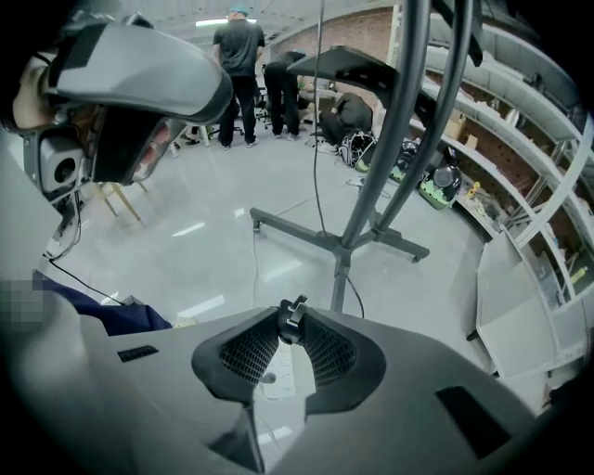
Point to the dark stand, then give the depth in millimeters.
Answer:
[389, 139], 208 millimeters

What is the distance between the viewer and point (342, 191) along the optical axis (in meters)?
0.938

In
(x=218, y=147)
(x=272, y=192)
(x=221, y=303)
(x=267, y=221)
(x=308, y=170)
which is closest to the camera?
(x=221, y=303)

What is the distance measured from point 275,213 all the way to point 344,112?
1305mm

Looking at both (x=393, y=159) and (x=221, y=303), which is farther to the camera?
(x=221, y=303)

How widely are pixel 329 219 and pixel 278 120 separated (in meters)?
1.801

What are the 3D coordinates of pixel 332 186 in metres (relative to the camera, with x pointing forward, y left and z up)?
(0.968, -0.271, 0.369)

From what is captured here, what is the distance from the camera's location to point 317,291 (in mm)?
510

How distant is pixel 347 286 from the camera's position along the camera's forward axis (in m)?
0.524

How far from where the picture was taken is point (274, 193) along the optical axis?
2.890ft

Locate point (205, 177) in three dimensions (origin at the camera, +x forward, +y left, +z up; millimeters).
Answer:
(1026, 763, 513)

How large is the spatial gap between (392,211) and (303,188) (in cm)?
60.9

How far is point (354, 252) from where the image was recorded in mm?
633

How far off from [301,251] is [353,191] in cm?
65.0

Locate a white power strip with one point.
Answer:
[280, 371]

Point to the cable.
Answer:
(292, 311)

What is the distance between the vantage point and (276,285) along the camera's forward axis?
520 millimetres

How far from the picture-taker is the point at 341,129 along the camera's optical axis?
1.158 meters

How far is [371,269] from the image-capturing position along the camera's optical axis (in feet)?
1.906

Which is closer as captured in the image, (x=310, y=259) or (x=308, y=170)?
(x=310, y=259)
